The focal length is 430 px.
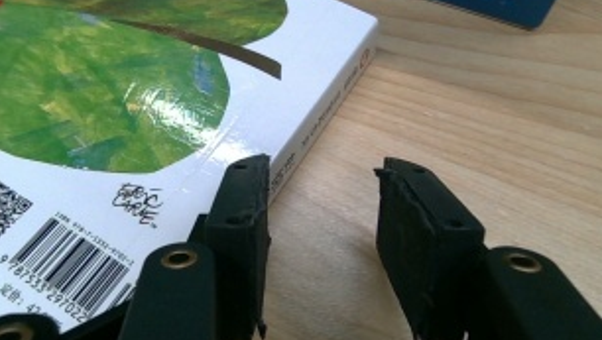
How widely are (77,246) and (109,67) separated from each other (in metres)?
0.048

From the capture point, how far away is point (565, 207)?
0.396 feet

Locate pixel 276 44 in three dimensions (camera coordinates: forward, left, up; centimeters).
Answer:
(11.8, 0.7, 3.4)

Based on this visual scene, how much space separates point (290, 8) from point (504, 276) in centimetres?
9.6

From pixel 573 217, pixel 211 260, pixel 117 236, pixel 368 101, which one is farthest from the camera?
pixel 368 101

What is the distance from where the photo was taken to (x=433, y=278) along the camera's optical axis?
0.071 m

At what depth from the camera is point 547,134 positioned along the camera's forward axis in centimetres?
13.4

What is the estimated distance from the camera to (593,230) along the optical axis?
117 mm

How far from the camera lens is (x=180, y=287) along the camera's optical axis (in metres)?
0.060

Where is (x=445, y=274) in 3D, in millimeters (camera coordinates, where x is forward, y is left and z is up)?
(71, -24, -17)

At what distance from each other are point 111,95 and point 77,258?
0.133 ft

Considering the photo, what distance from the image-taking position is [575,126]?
0.443 ft

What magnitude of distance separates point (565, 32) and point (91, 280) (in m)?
0.172

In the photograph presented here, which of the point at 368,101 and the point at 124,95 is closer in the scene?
the point at 124,95

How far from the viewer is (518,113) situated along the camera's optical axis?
0.453ft

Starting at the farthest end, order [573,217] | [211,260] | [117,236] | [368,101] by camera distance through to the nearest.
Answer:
[368,101]
[573,217]
[117,236]
[211,260]

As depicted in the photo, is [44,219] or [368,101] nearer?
[44,219]

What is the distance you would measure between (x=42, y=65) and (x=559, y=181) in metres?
0.146

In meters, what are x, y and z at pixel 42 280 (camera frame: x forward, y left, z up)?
(0.084, 0.053, -0.022)

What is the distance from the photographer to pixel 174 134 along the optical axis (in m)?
0.100

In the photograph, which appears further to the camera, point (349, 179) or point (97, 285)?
point (349, 179)

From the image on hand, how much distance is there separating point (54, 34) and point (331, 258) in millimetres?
98

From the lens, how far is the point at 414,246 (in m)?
0.078
